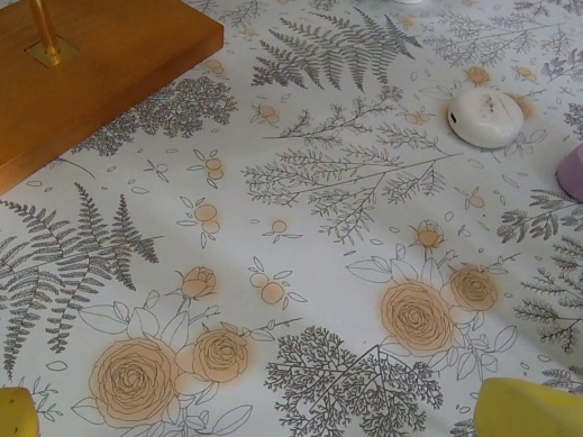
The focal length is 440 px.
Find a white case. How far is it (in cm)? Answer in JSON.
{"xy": [486, 115], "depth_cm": 29.2}
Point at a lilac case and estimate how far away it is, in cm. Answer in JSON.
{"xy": [582, 170], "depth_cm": 27.4}
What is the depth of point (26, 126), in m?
0.251
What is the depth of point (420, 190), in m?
0.280
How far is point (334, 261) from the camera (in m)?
0.246
